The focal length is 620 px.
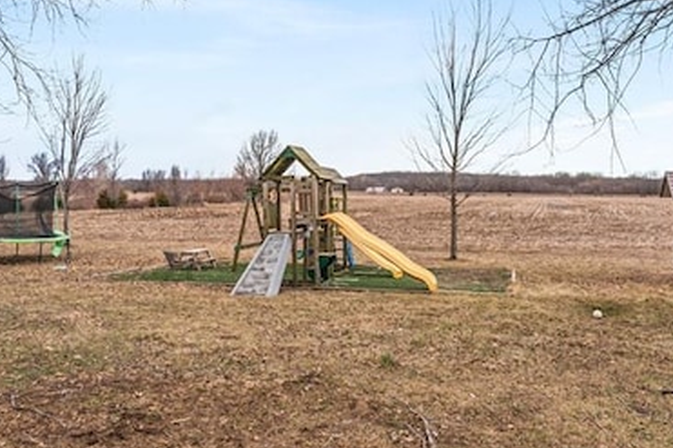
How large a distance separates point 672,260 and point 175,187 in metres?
31.0

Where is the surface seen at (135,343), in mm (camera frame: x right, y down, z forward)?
(-1918, 1143, 5924)

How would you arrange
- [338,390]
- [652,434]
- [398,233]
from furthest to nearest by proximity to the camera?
[398,233] → [338,390] → [652,434]

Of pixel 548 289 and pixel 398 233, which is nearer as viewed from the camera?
pixel 548 289

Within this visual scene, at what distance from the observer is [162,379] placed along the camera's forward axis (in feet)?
15.5

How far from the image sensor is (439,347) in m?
5.92

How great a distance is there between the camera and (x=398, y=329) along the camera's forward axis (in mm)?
6768

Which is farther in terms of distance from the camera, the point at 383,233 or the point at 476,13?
the point at 383,233

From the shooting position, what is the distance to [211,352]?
564 centimetres

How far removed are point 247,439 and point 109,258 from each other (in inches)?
473

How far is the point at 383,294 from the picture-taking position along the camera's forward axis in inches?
373

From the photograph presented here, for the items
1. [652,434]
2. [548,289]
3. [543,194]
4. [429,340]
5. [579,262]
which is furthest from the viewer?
[543,194]

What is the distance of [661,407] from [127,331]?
197 inches

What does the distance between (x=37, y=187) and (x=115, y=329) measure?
30.0 feet

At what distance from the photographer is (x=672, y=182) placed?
1184 centimetres

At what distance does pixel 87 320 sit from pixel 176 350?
199 centimetres

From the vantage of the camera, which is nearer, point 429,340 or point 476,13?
point 429,340

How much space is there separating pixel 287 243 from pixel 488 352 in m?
5.46

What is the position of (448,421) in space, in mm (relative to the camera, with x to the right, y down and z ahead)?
(713, 1251, 3875)

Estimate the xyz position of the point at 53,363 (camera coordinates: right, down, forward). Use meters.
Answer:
(-2.35, 1.16, 5.18)

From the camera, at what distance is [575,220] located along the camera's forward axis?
928 inches

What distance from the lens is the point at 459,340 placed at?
623 cm

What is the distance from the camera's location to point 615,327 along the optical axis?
22.6 feet
